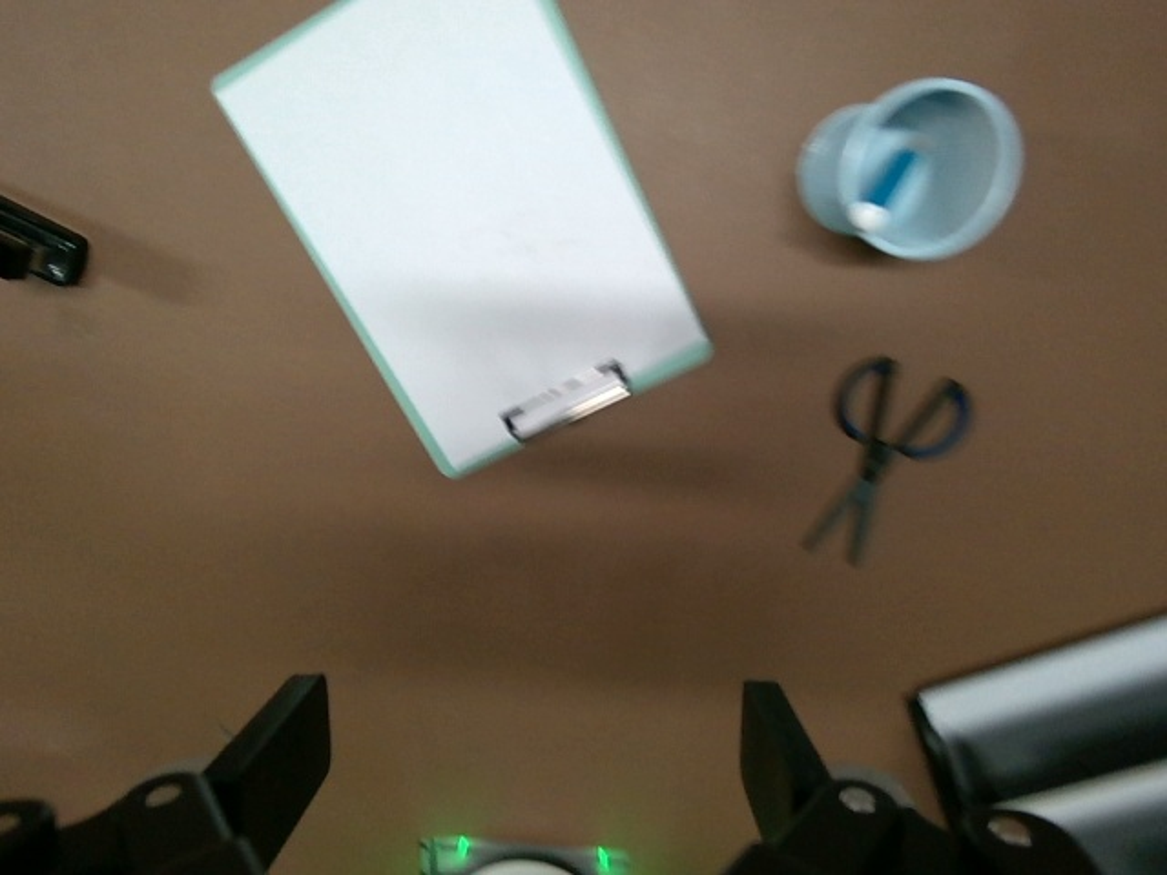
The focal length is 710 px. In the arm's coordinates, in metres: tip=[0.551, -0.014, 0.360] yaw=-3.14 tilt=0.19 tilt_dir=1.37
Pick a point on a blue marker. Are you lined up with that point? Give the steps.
Blue marker: pixel (868, 214)
Going straight down, the gripper lands at: (586, 375)
Gap right in the picture ~ 0.152 m
Gap up in the picture ~ 0.108 m
Picture right, in the arm's axes = (cos(yaw), sin(yaw)) = (cos(-3.14), sin(-3.14)) = (-1.000, -0.002)
Picture up, in the arm's axes = (-sin(yaw), cos(yaw)) = (0.002, -1.000)
Move = gap right * picture right + gap up * picture up = 0.152 * (-1.000, -0.002) + 0.108 * (0.002, -1.000) = (-0.152, -0.108) m
Goal = tip + move = (0.551, -0.014) + (-0.152, -0.108) = (0.399, -0.122) m
Distance to move = sqrt((-0.152)**2 + (-0.108)**2) = 0.186 m
Lined up (within 0.02 m)? 0.186 >= 0.02, so no
